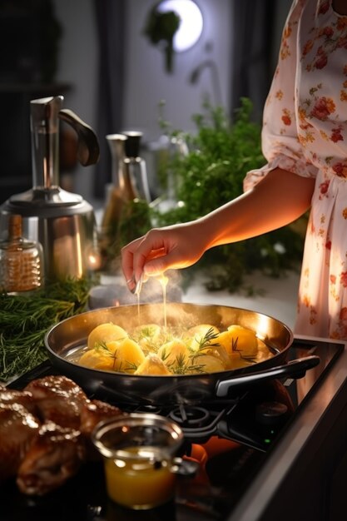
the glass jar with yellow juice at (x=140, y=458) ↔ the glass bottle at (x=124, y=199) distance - 3 ft
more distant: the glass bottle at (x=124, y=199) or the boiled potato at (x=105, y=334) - the glass bottle
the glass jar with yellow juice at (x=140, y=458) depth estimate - 3 ft
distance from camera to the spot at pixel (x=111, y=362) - 4 ft
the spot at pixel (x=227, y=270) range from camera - 6 ft
